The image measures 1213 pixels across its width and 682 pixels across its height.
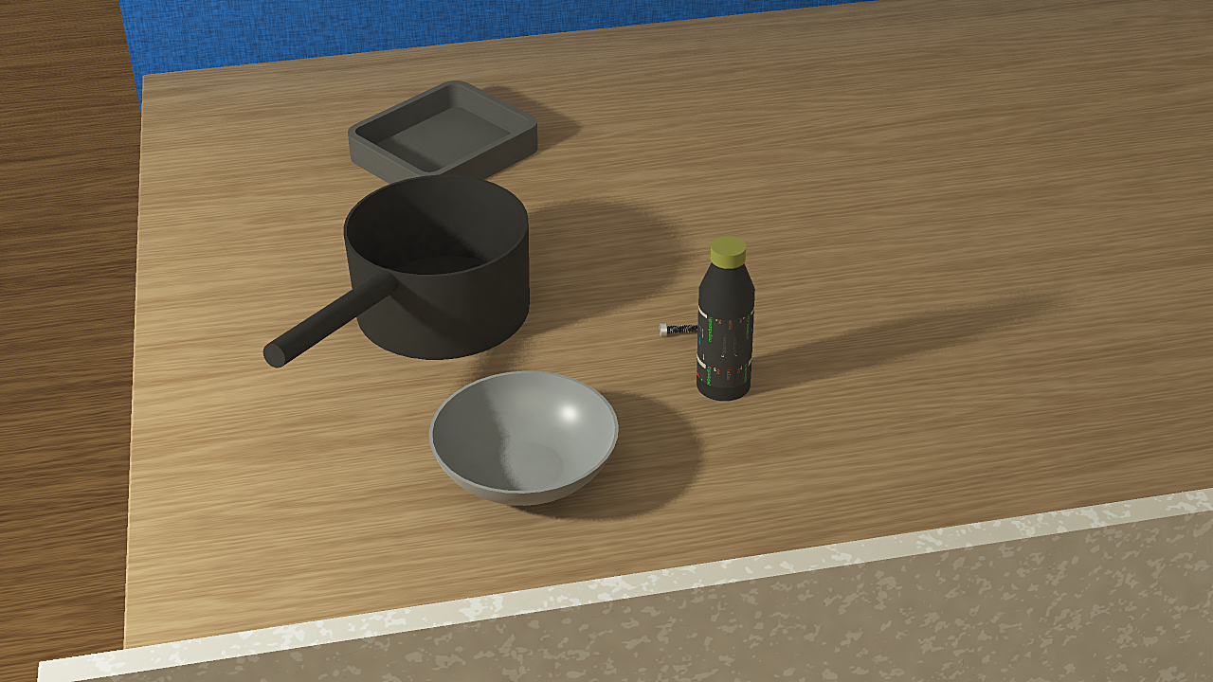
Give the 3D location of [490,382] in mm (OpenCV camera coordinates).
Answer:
(-100, 36, 1500)

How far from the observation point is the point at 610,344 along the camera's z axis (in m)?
1.61

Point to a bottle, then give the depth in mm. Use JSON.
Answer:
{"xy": [725, 323], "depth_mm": 1490}

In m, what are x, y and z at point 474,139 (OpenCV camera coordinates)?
(-0.144, -0.220, 1.901)

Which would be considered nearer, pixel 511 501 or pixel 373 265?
pixel 511 501

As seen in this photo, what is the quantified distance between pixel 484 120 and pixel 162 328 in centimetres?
47.0

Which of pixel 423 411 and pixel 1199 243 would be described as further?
pixel 1199 243

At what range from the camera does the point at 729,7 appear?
213.0cm

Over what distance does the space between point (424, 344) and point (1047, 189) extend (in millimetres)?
684

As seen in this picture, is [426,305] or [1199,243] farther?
[1199,243]

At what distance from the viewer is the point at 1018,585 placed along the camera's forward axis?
45.07 inches

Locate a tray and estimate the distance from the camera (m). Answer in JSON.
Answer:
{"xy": [443, 135], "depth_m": 1.908}

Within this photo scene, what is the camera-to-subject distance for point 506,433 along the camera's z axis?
4.923 ft

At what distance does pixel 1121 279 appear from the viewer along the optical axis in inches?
66.22

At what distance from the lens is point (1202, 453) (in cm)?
147.9

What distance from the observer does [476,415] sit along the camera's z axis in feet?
4.91

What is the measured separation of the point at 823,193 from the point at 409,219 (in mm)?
436

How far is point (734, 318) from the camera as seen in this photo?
4.882ft

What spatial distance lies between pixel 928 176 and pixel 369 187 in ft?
1.93
